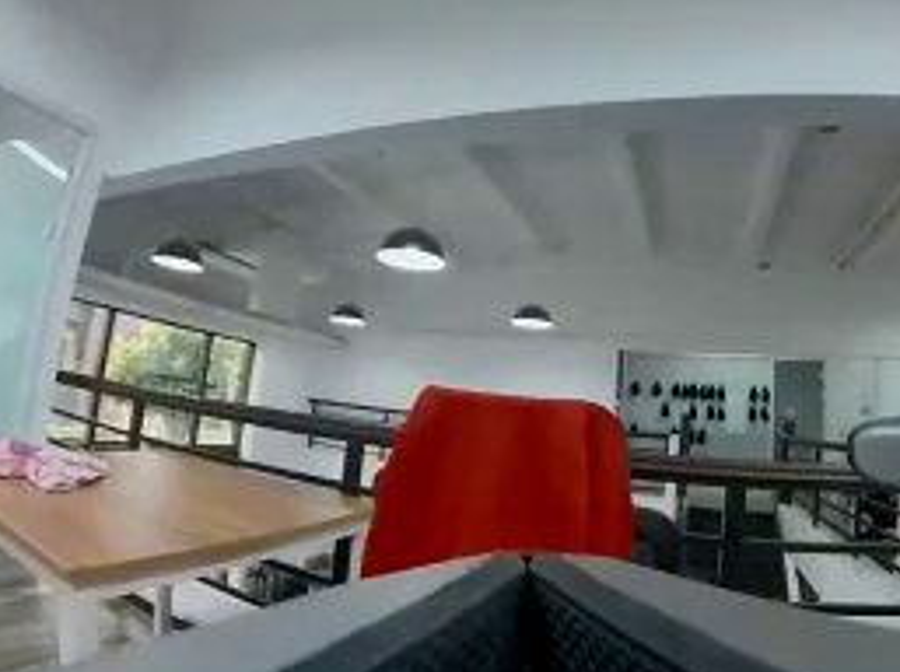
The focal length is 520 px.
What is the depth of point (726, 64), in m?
1.741
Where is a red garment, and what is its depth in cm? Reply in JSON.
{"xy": [499, 477], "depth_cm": 68.2}
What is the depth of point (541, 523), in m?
0.643
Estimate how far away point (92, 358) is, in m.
5.577
